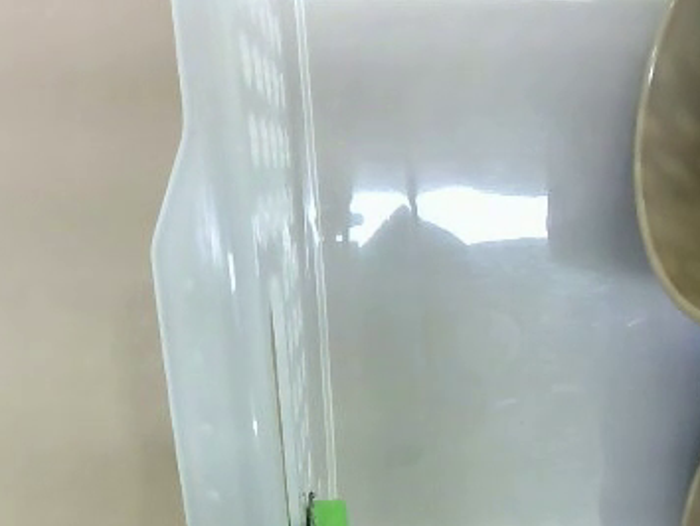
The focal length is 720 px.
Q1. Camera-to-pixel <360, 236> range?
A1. 6.9 inches

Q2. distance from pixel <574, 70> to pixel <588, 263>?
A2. 1.9 inches

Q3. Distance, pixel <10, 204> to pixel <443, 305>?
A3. 4.5 inches

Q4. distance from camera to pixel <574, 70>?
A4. 6.3 inches

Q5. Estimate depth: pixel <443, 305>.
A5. 6.7 inches

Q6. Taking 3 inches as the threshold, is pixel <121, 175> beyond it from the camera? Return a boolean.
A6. True

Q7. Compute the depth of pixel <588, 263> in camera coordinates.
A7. 7.0 inches

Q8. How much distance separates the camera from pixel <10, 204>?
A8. 6.8 inches

